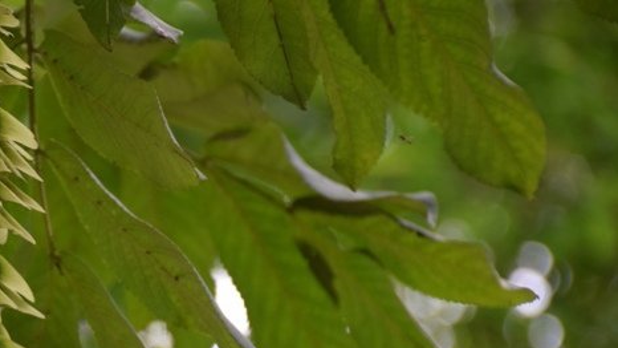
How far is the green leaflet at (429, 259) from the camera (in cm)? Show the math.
Endpoints: (293, 214), (535, 298)
Actual size ~ 6.9 cm
Size in the image = sqrt((535 - 293)**2 + (298 - 214)**2) = 256 px
Focal length ~ 9150 px
Depth = focal length * actual size / size in the image = 9150 * 6.9 / 256 = 246.6 cm
